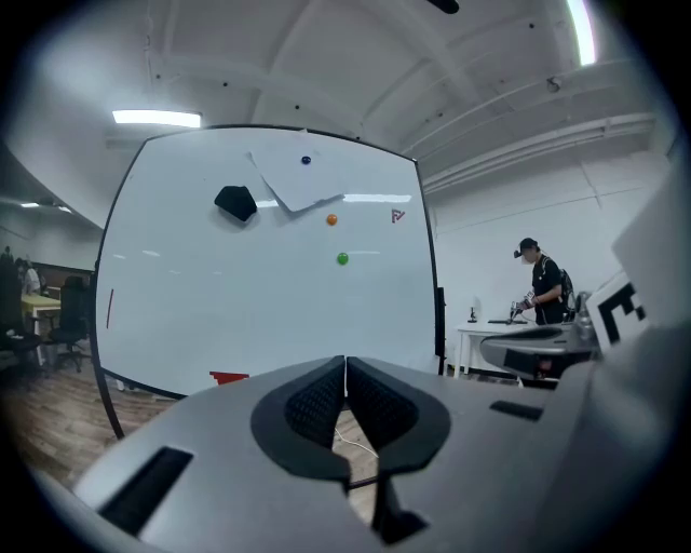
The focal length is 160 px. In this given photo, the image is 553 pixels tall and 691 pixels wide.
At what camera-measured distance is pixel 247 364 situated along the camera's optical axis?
0.340 meters

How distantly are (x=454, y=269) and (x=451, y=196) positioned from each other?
4.304 feet

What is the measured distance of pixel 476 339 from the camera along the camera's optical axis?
6.125 feet

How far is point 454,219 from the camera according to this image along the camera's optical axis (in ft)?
7.731

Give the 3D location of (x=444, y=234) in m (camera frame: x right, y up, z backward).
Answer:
(1.675, 0.704, -2.481)

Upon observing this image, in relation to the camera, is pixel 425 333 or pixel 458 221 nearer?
pixel 425 333

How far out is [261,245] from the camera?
0.391 meters

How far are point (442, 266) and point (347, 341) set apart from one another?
2.603 meters

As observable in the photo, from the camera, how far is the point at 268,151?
427 mm

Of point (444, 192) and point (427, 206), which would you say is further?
point (444, 192)

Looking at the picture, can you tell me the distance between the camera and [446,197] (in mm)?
2474

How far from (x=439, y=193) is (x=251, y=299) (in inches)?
131.92

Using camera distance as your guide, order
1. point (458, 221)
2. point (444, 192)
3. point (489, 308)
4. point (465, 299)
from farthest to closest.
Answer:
1. point (444, 192)
2. point (458, 221)
3. point (465, 299)
4. point (489, 308)

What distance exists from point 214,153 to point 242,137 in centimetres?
11.2

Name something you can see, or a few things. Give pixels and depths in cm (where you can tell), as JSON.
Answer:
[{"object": "black eraser", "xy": [235, 202], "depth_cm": 35.2}, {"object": "pinned paper sheet", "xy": [297, 185], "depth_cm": 43.4}, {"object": "person", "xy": [542, 286]}]

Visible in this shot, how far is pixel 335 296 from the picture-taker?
429 mm

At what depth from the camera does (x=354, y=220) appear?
481 mm

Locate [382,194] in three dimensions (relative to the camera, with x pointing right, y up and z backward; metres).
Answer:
(0.130, 0.286, -0.530)
